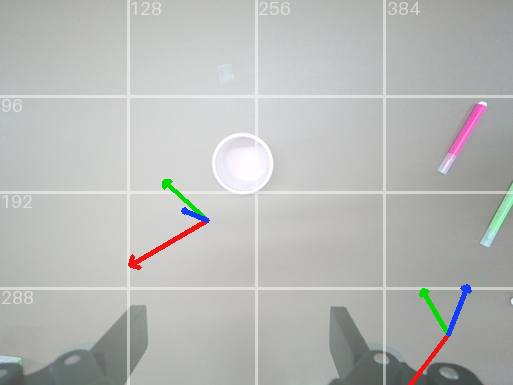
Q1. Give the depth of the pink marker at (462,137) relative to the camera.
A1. approximately 52.3 cm

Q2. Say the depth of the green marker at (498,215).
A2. approximately 54.6 cm

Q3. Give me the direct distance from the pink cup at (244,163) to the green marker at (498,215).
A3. approximately 46.1 cm

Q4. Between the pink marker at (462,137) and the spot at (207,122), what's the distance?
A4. approximately 43.7 cm

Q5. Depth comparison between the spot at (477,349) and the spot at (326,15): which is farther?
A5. the spot at (477,349)

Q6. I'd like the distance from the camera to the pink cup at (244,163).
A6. approximately 54.9 cm

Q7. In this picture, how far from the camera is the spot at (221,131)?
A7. approximately 54.5 cm

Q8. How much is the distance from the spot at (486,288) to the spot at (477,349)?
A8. approximately 12.8 cm

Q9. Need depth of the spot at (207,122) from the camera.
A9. approximately 54.3 cm

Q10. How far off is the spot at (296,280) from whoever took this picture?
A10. approximately 59.1 cm

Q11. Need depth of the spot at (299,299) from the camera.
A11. approximately 59.8 cm

